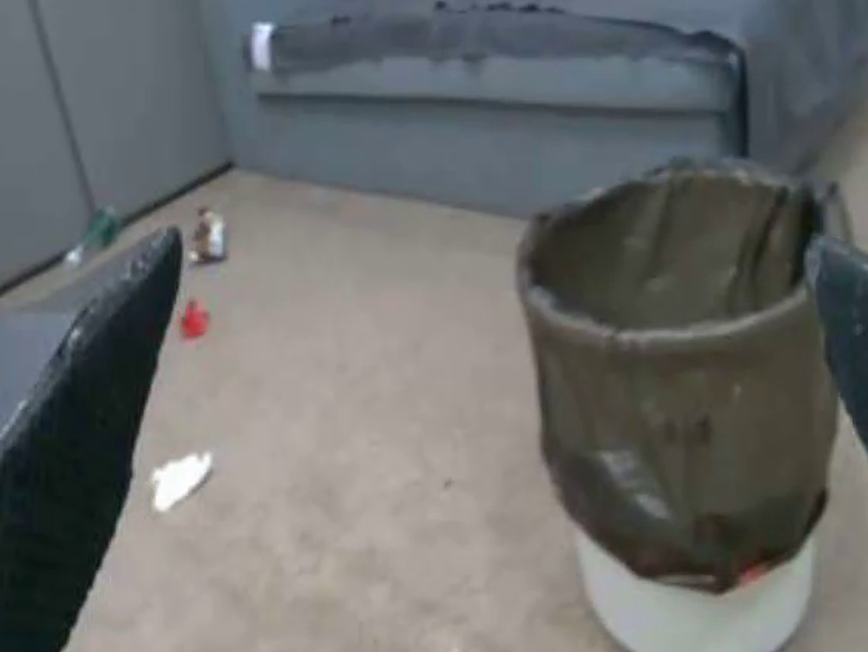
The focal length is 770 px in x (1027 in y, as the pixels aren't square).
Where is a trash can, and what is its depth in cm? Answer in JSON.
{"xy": [683, 382], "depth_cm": 51.7}
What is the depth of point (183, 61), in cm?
202.3
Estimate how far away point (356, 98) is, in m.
1.632
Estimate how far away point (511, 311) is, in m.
1.168
